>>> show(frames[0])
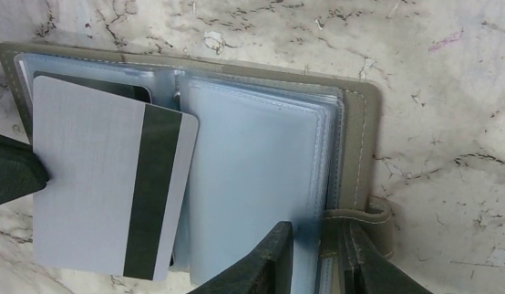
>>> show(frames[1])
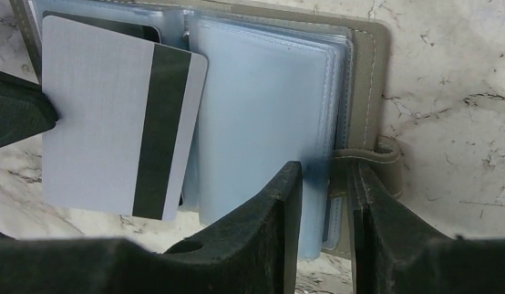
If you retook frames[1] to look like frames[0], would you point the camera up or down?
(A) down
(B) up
B
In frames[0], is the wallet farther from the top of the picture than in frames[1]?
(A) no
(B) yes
B
